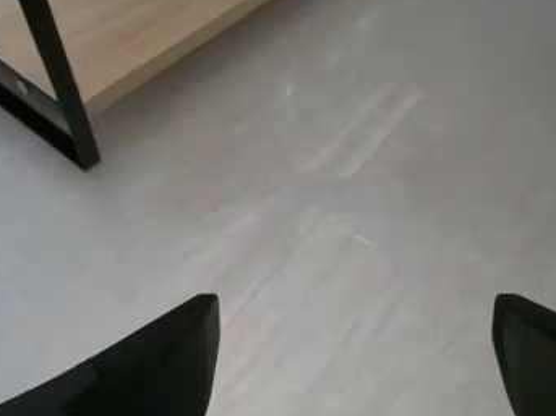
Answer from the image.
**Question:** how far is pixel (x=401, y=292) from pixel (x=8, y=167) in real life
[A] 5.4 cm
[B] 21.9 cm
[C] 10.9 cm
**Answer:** B

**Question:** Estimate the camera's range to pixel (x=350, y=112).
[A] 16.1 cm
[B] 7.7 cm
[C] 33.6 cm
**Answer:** C

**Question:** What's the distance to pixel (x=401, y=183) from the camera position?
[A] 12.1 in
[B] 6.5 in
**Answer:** A

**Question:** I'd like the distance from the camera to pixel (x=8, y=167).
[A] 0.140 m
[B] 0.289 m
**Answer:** B

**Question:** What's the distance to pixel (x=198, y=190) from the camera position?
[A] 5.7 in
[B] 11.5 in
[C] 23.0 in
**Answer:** B

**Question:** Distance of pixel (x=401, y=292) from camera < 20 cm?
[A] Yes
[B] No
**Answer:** B

